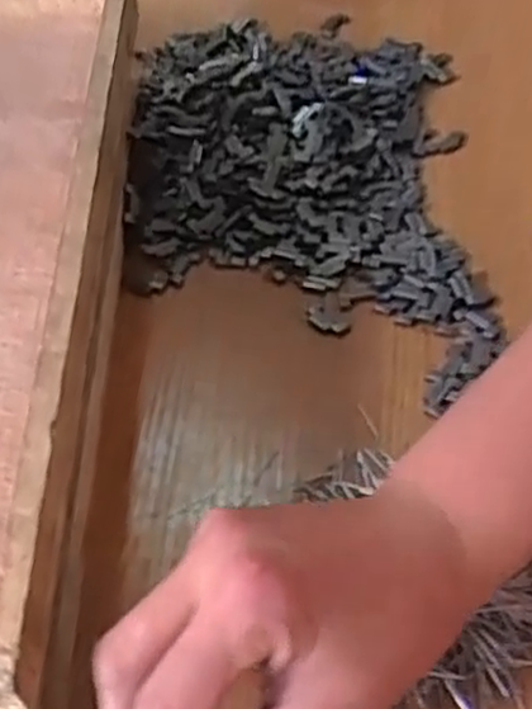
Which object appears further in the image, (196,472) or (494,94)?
(494,94)

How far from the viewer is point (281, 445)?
15.21 inches

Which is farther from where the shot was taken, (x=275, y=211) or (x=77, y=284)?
(x=275, y=211)

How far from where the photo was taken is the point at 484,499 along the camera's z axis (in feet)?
0.913

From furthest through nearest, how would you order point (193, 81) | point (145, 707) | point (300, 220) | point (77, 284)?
point (193, 81), point (300, 220), point (77, 284), point (145, 707)

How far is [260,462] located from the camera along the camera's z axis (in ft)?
1.254

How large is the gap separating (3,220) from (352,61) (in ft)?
0.822

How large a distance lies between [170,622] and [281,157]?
11.64 inches

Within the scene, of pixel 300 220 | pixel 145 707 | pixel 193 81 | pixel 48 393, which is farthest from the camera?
pixel 193 81

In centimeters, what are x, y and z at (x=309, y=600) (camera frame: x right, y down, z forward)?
(1.2, 6.6, 24.2)

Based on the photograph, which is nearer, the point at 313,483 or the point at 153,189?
the point at 313,483

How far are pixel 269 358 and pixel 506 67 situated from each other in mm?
252

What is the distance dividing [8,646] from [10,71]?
1.087 feet

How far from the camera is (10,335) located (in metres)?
0.352

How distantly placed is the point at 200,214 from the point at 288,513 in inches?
9.27

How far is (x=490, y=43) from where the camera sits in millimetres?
572

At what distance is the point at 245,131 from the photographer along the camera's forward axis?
1.590 ft

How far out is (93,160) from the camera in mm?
387

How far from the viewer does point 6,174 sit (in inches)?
16.65

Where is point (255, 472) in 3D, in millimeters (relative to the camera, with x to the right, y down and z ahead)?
(-5, 50, 381)

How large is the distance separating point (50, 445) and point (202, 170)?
0.227 meters

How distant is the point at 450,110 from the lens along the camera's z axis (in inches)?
21.00

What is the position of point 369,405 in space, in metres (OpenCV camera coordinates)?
(0.045, 0.023, 0.407)
